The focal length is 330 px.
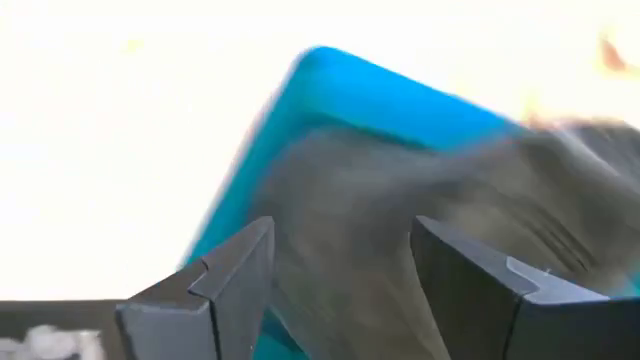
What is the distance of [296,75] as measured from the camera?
26.1 centimetres

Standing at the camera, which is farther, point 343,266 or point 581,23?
point 581,23

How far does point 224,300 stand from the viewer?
0.201 ft

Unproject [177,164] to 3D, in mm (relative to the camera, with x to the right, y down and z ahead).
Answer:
(-107, -12, 248)

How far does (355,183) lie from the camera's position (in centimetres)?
22.4

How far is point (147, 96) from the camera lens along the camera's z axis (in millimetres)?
262

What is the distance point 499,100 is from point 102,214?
321mm

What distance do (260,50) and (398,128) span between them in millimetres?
133

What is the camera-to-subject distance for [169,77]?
10.50 inches

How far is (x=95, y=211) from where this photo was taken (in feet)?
0.780

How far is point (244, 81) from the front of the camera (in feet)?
0.874

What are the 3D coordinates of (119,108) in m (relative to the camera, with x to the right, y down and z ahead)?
(-0.159, -0.058, 0.259)

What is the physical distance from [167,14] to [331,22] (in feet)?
0.472

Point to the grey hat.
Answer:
[401,209]

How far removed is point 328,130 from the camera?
0.810 ft

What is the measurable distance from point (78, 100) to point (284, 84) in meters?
0.167
